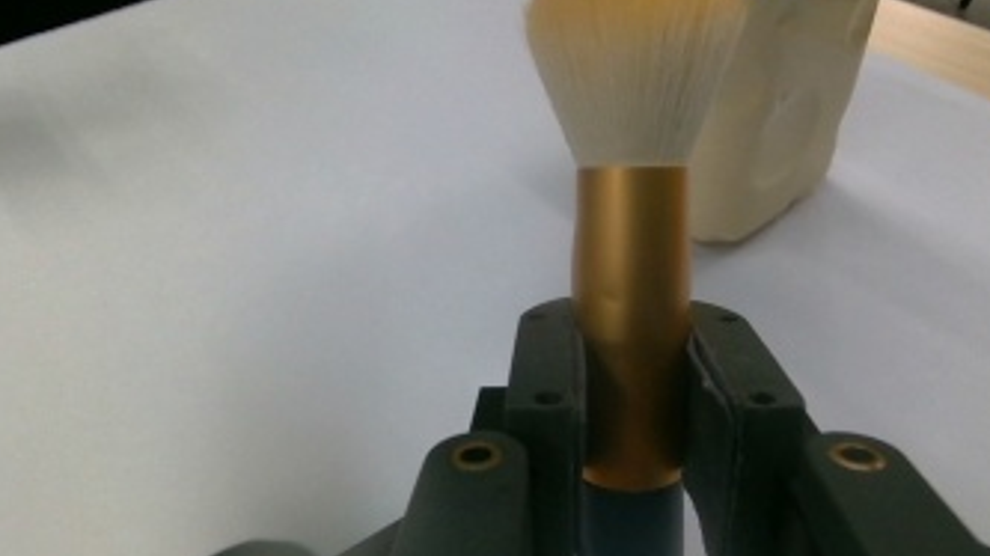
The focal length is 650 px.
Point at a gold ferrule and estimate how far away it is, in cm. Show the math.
Pixel: (628, 272)
Edge pixels: (630, 167), (630, 489)
Apparent span = 489 - 167 = 322 px
Physical span: about 4.1 cm
Distance = focal length * physical span / apparent span = 650 * 4.1 / 322 = 8.3 cm
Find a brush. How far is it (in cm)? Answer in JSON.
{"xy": [634, 19], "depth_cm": 8.0}
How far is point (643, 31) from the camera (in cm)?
8.0
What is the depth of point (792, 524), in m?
0.07
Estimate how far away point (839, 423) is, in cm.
21.0
